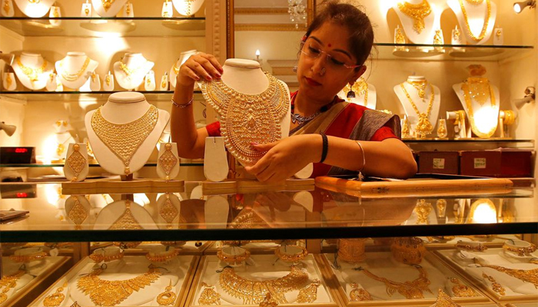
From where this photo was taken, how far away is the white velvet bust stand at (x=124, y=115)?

112.7 cm

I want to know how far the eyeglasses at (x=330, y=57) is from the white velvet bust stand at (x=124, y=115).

46.8 cm

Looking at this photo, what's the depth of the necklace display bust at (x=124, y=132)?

111.4 cm

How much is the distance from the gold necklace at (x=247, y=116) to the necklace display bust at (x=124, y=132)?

28.6 cm

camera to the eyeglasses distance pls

114.3 cm

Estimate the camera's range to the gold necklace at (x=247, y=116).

102.1 cm

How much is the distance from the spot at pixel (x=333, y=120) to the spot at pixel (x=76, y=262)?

66.3 cm

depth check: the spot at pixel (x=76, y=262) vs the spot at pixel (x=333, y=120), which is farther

the spot at pixel (x=333, y=120)

